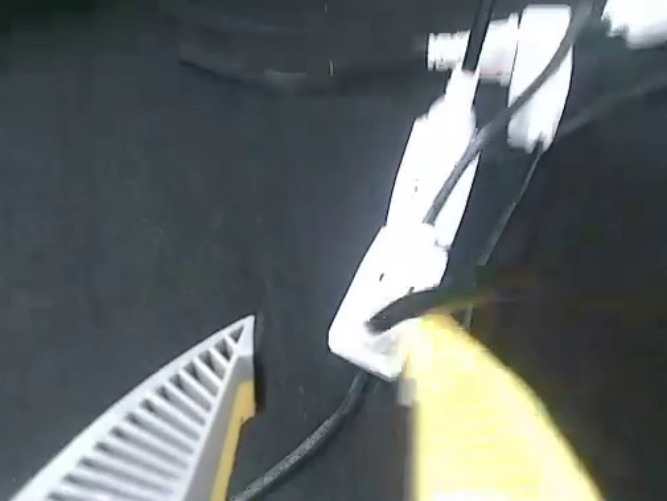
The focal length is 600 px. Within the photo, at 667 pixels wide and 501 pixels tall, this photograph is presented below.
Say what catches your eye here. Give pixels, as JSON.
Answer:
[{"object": "black cable", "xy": [307, 451]}]

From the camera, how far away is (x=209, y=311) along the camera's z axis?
249 mm

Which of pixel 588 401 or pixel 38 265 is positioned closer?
pixel 588 401

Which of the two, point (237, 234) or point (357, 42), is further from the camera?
point (357, 42)

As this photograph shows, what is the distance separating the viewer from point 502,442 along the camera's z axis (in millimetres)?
86

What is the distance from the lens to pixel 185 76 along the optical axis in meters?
0.292

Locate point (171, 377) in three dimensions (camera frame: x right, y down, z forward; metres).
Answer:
(-0.029, 0.023, 0.107)

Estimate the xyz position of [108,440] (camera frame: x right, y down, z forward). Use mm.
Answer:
(-34, 29, 90)

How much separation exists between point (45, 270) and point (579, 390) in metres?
0.223

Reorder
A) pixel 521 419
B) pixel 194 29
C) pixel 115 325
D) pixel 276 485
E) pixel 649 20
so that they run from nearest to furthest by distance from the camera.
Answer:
pixel 521 419
pixel 276 485
pixel 115 325
pixel 649 20
pixel 194 29

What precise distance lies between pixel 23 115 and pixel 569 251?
0.853 ft

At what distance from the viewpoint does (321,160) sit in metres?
0.272

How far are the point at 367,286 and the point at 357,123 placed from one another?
0.089m

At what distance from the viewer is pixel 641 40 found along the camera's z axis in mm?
285

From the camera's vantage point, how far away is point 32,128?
284mm

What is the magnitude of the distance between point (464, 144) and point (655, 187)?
87mm

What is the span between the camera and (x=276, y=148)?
0.904ft

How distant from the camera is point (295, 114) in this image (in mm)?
282
